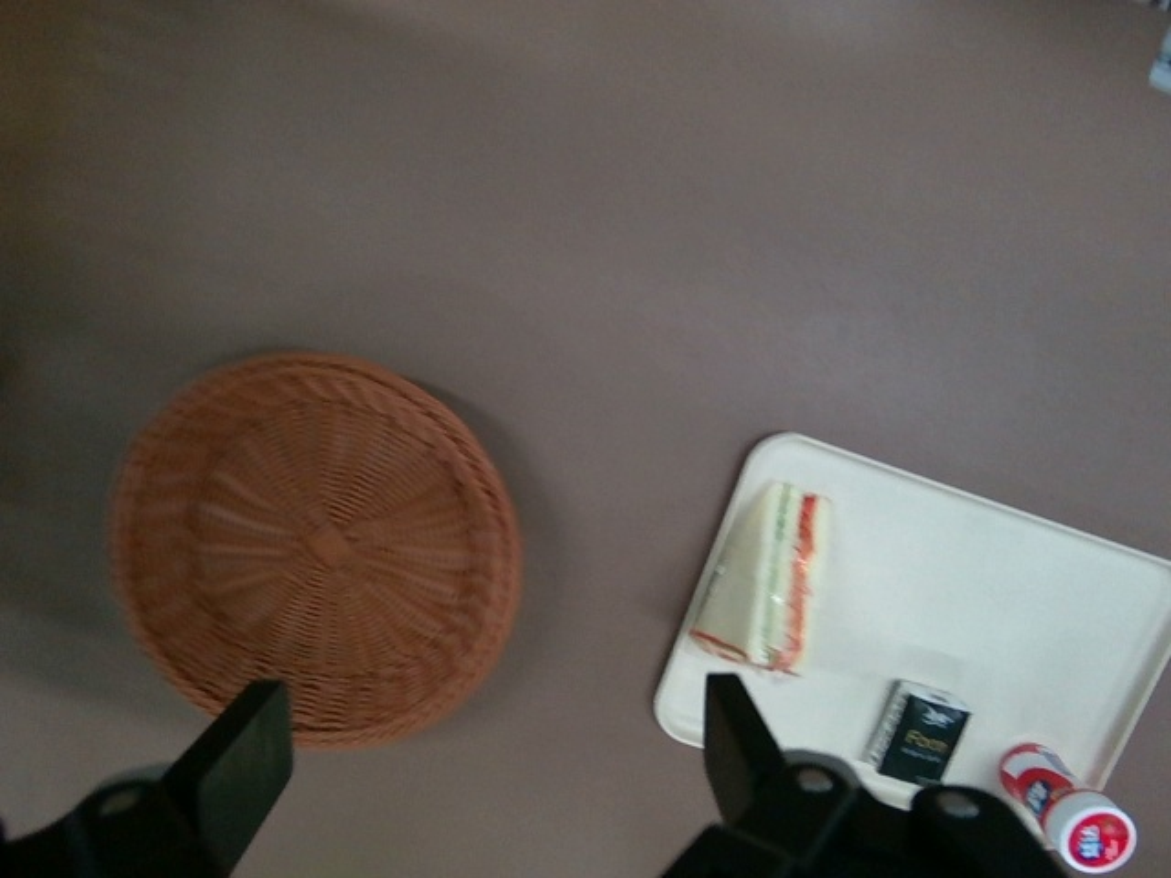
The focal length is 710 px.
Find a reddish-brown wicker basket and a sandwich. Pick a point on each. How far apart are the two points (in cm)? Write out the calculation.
Reddish-brown wicker basket: at (310, 538), depth ≈ 54.3 cm
Sandwich: at (769, 577), depth ≈ 55.4 cm
Offset across the image ≈ 35.6 cm
Depth offset = 55.4 − 54.3 = 1.1 cm
Distance = √(offset across the image² + depth offset²) = √(35.6² + 1.1²) = 35.6 cm
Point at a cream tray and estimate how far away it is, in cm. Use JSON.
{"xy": [1025, 567], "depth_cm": 55.6}
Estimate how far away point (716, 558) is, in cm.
55.6
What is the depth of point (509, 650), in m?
0.570
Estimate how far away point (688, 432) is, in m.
0.540
